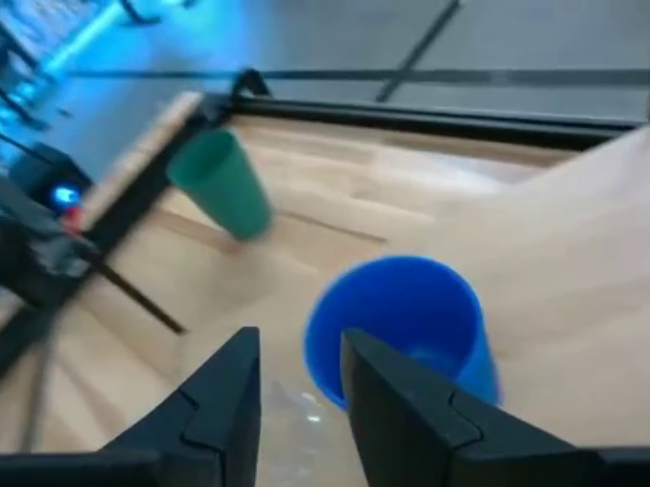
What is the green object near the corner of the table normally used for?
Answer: It looks like a cup, which is normally used for holding drinks.
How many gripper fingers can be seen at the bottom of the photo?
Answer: There are two gripper fingers.
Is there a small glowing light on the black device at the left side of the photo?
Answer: Yes, there is.
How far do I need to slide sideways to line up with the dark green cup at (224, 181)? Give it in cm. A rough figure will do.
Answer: left: 5
